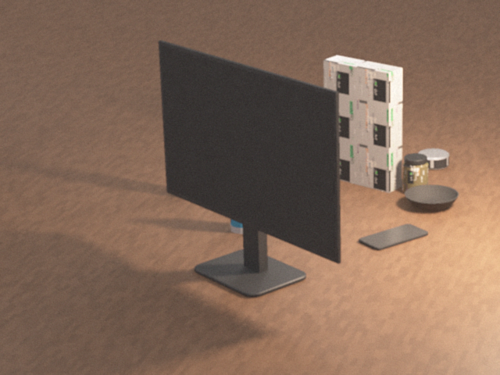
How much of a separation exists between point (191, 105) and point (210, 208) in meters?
0.239

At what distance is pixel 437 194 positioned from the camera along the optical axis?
3.665 meters

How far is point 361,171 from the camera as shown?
376.9 centimetres

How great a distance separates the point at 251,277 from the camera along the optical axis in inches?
127.03

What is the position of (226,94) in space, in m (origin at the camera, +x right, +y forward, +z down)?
(-0.050, 3.164, -0.200)

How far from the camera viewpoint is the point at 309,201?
3031 mm

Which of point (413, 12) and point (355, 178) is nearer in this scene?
point (355, 178)

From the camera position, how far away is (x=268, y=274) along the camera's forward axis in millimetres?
3240

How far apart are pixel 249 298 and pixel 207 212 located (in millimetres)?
533

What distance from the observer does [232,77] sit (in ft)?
10.282

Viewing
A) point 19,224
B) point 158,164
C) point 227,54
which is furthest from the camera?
point 227,54

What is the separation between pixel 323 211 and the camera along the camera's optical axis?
3.003 m

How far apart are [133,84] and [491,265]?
5.928 ft

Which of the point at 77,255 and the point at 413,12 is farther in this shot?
the point at 413,12

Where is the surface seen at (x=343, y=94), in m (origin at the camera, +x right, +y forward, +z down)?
(0.238, 3.737, -0.236)

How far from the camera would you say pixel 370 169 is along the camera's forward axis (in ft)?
12.289

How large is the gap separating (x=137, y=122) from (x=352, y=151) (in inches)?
33.45
